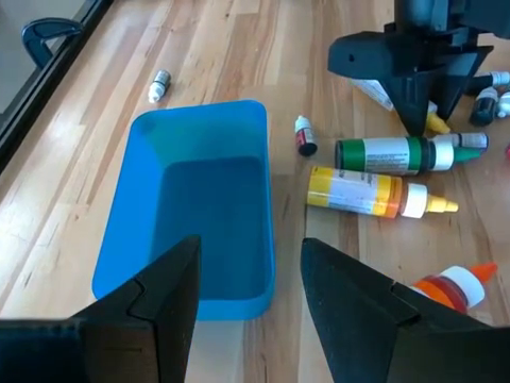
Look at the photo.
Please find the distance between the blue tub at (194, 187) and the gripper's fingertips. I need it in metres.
0.244 meters.
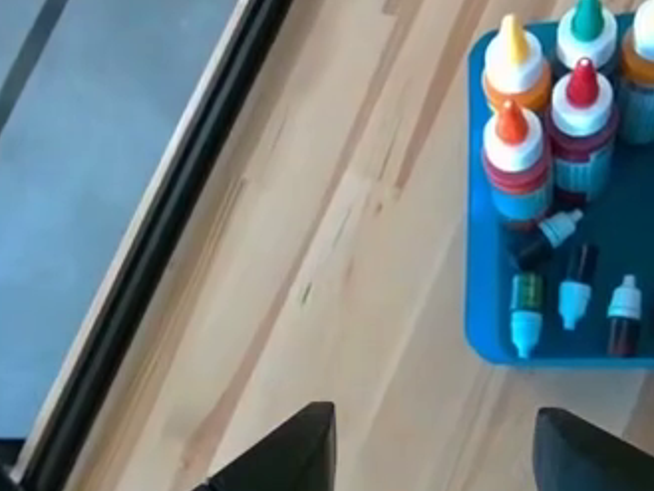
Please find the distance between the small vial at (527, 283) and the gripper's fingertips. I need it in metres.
0.268 meters.
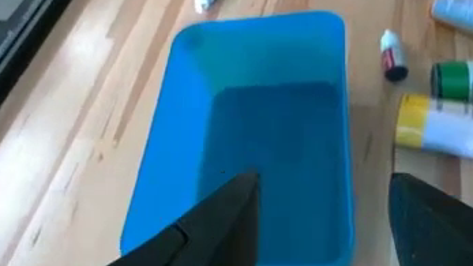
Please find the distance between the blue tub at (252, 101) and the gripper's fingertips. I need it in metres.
0.258 meters.
